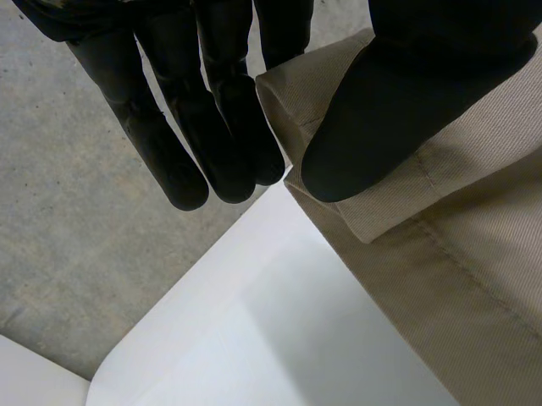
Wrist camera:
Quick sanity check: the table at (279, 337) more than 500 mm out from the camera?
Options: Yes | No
No

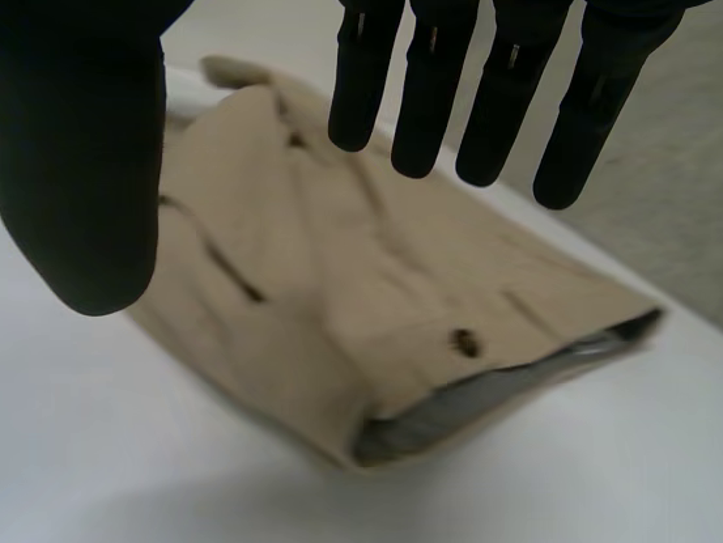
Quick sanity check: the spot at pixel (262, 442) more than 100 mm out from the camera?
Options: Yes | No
Yes

